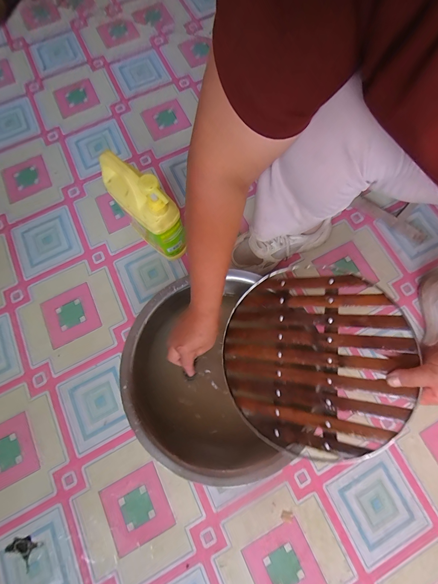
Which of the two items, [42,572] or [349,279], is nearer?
[349,279]

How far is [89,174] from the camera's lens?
0.698 meters

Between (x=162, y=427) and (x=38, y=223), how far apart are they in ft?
1.866

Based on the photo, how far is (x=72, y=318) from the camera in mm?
579

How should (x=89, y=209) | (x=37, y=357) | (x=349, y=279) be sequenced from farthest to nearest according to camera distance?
(x=89, y=209) > (x=37, y=357) > (x=349, y=279)

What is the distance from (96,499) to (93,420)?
13.8cm

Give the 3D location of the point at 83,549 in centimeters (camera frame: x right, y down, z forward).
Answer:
(-24.4, 46.5, 47.2)

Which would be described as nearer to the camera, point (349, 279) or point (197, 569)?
point (349, 279)

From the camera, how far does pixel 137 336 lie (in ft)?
1.504

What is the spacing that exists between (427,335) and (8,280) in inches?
37.63

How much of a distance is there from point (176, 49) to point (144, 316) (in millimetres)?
851

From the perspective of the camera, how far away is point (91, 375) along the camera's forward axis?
0.550 metres

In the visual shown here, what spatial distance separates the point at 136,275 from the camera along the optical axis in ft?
2.001

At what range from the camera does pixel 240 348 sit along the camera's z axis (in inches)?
18.62

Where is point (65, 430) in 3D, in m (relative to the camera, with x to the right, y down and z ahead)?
(-0.308, 0.279, 0.524)

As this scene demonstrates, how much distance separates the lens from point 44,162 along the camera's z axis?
703mm

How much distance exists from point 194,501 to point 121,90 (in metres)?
1.027

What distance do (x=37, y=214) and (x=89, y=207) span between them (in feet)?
0.417

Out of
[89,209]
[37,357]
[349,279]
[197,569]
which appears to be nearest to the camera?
[349,279]

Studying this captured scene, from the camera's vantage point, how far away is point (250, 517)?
480mm

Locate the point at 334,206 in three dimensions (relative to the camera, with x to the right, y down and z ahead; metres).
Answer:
(0.140, -0.103, 0.314)

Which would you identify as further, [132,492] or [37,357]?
[37,357]

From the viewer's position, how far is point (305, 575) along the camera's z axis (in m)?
0.456
